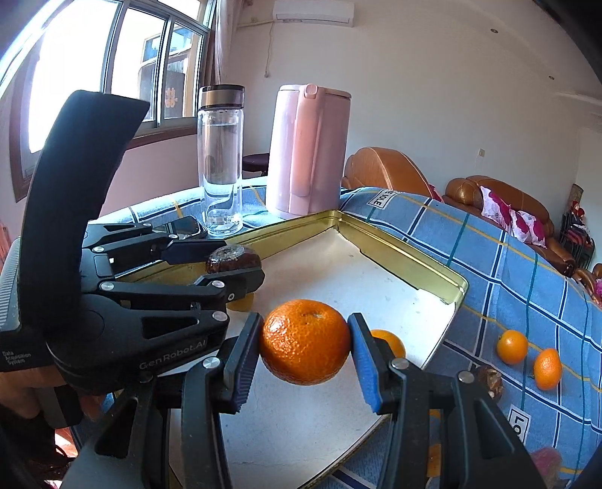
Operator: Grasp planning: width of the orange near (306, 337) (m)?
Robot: 0.041m
